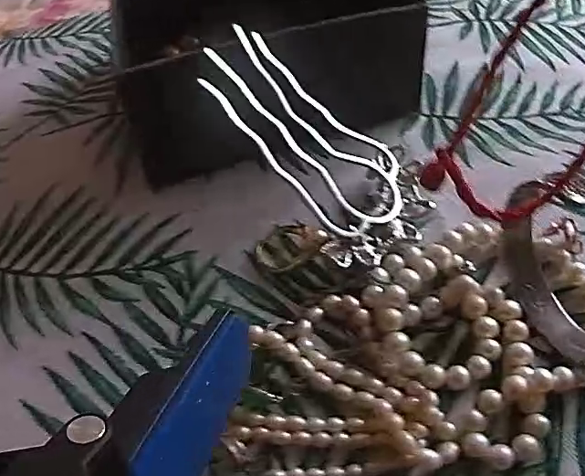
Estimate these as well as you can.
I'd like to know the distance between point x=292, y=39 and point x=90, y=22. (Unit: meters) 0.214 m.
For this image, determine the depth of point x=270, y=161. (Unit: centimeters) 23.5 cm.
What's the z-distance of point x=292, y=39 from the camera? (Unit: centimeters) 20.1 cm.
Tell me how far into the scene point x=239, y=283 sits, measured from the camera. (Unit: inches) 7.8 in.
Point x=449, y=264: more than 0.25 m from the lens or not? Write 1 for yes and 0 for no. 0
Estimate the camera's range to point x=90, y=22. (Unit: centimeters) 34.7 cm.
